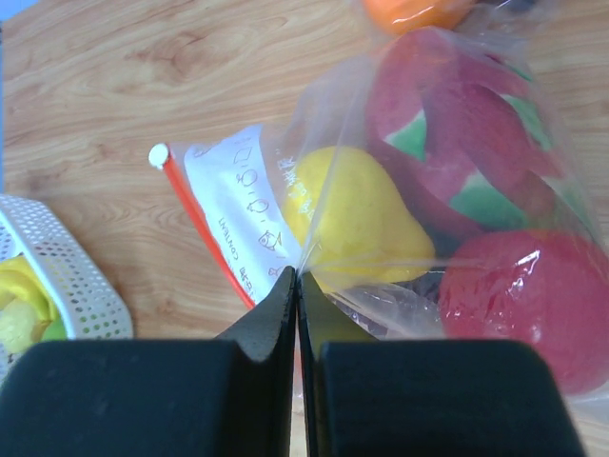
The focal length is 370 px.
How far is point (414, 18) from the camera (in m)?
0.23
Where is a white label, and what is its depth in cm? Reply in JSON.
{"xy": [257, 242], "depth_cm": 18.0}
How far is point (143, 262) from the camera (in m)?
0.43
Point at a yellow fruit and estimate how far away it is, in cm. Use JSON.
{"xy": [17, 264], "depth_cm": 46.0}
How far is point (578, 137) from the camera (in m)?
0.22
